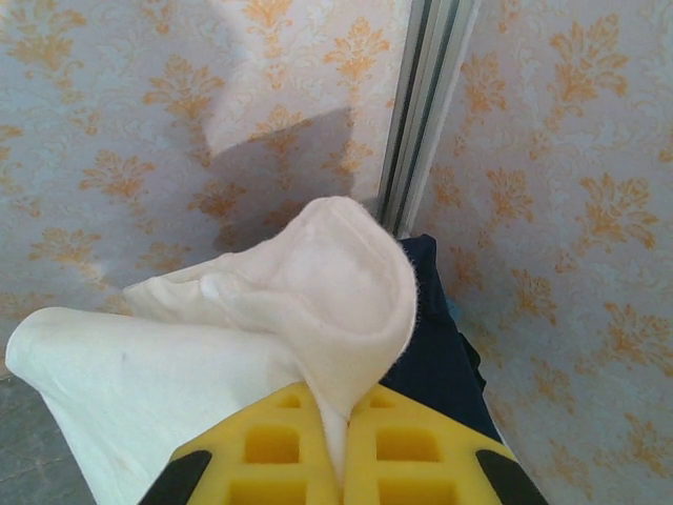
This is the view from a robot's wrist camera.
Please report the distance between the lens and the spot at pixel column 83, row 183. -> ~32.8 cm
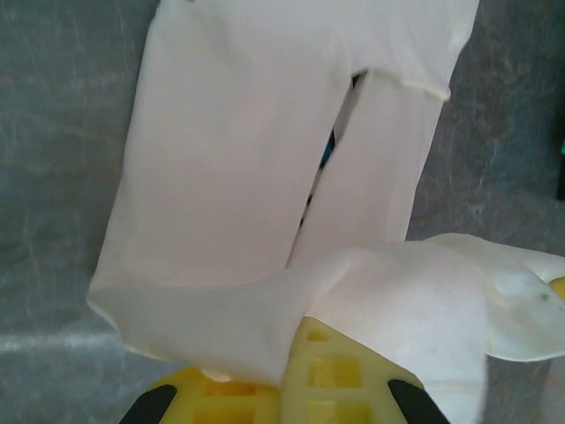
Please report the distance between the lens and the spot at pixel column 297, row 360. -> ~7.1 cm
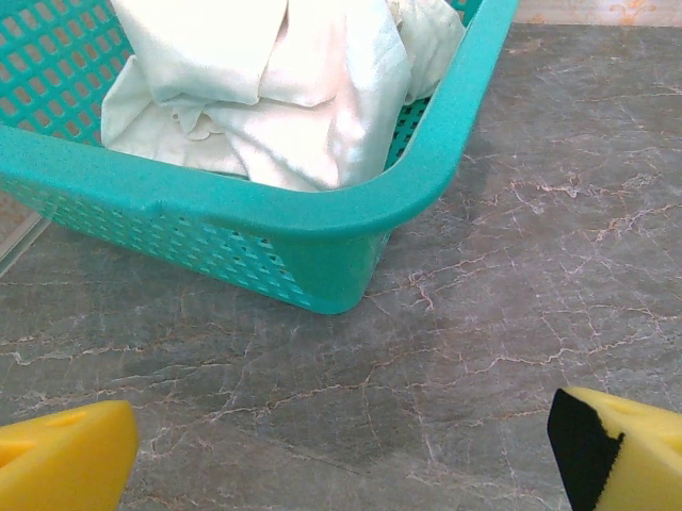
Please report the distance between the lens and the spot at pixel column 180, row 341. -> ~19.4 cm
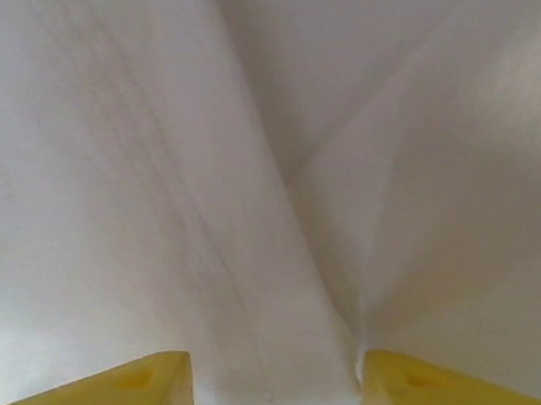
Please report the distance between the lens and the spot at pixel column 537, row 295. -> ~9.5 cm
